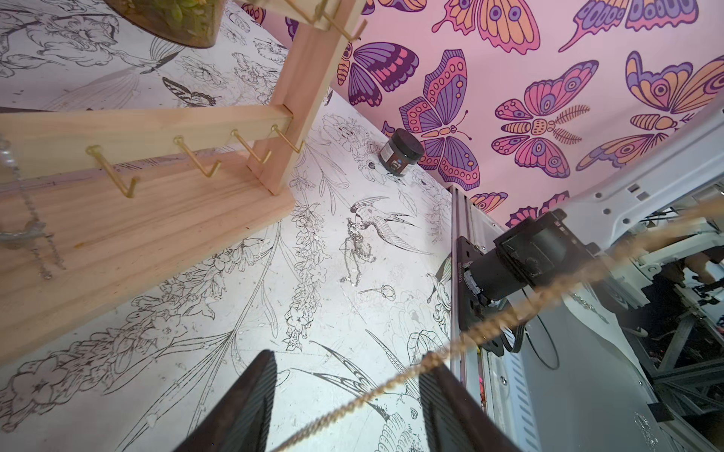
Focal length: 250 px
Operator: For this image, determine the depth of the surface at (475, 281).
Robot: I'd estimate 39.0 cm.
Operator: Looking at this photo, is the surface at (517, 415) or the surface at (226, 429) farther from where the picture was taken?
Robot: The surface at (517, 415) is the more distant one.
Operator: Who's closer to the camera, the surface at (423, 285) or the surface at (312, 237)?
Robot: The surface at (312, 237) is closest.
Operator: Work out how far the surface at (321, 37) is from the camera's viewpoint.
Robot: The depth is 19.2 cm.
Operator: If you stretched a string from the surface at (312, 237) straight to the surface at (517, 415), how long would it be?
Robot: Looks like 31.3 cm.
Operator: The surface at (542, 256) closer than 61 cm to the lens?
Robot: yes
